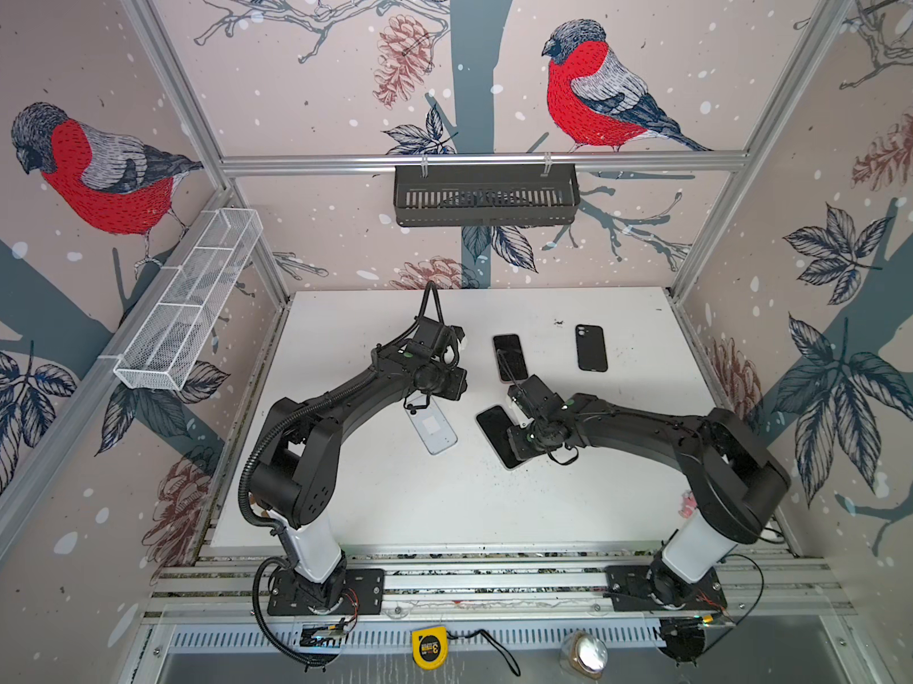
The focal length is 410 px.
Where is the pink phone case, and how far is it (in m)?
(512, 365), 1.078 m
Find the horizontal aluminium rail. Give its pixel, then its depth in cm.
(523, 161), 98.6 cm
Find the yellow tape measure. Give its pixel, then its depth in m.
(425, 641), 0.683 m
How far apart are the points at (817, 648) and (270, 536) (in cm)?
91.9
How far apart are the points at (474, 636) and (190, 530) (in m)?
0.610
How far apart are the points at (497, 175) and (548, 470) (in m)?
0.671
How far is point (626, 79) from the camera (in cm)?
84.2
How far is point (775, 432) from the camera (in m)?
0.894
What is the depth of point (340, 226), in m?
1.108
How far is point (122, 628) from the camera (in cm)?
69.3
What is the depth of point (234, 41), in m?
0.785
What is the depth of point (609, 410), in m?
0.623
